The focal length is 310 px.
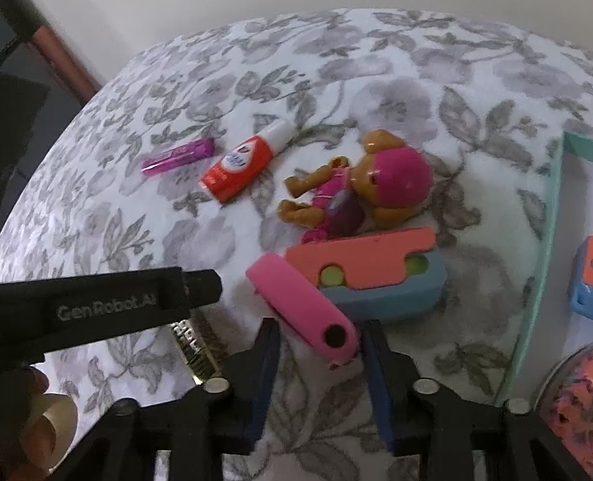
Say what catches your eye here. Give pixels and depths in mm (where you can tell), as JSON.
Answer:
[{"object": "teal-rimmed white tray", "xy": [540, 294], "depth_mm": 91}, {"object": "pink-helmeted toy dog", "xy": [362, 192], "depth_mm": 153}, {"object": "pink band", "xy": [304, 314]}, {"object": "orange-and-blue toy block", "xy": [373, 279], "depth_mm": 125}]

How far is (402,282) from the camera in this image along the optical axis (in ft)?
0.406

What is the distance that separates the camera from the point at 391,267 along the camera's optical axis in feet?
0.414

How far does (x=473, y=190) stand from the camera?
6.05 inches

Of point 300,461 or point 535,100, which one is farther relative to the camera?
point 535,100

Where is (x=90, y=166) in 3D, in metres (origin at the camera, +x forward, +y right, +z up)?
(0.361, -0.290, 0.104)

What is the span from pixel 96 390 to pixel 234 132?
0.240 metres

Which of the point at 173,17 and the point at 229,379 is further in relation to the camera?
the point at 173,17

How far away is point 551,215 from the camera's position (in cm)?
10.7

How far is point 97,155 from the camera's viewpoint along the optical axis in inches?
14.45

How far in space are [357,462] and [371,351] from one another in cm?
6.5

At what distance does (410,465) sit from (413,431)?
7.5 centimetres

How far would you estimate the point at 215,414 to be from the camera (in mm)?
67

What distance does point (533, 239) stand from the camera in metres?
0.128

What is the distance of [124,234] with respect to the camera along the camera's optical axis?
0.816ft

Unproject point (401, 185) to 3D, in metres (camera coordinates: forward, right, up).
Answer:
(0.140, 0.049, 0.026)

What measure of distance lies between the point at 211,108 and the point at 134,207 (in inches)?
4.94

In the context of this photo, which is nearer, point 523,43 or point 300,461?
point 300,461
